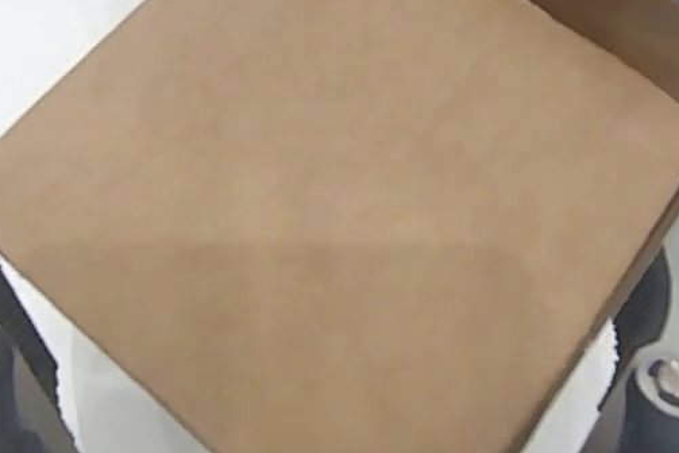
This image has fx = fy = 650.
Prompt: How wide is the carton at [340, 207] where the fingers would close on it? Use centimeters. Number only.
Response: 8.5

